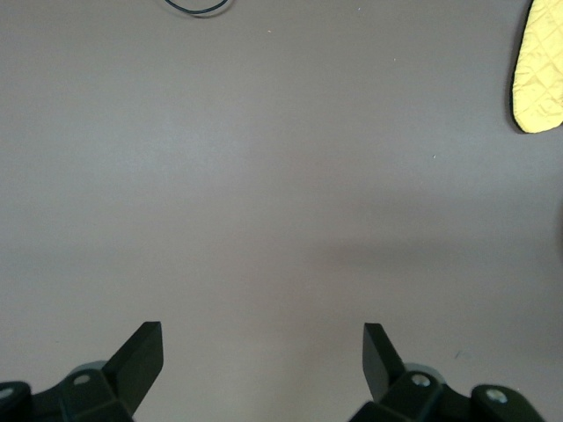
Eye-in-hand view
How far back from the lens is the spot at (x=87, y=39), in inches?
Around 22.7 inches.
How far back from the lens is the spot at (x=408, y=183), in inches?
Around 23.8 inches.
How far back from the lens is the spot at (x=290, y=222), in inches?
Around 24.1 inches.
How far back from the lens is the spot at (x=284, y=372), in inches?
Around 25.5 inches.
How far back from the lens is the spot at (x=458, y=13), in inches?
Around 22.4 inches.
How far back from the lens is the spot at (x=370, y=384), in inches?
Around 5.3 inches.
